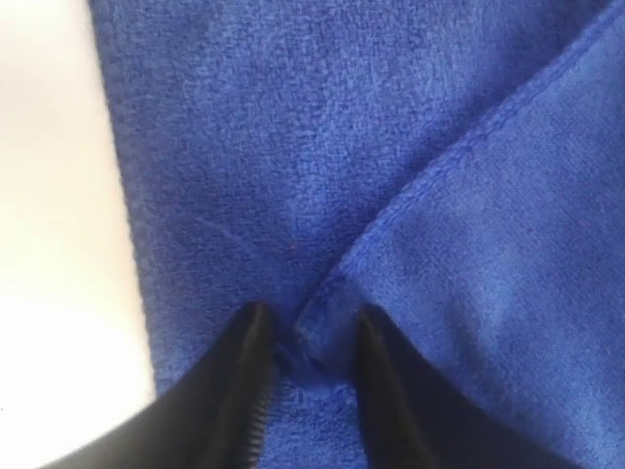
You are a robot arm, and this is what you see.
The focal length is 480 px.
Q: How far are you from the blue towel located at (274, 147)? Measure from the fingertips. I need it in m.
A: The blue towel located at (274, 147) is 0.050 m away.
